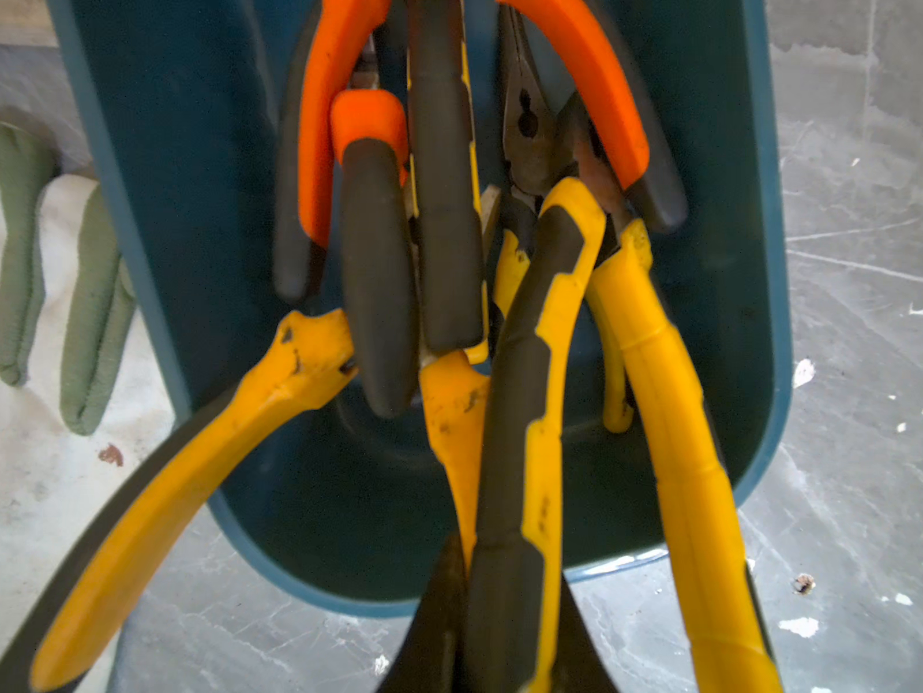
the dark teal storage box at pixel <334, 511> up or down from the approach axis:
down
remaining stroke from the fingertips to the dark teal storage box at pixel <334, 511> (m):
0.032
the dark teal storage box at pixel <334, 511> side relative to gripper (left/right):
left
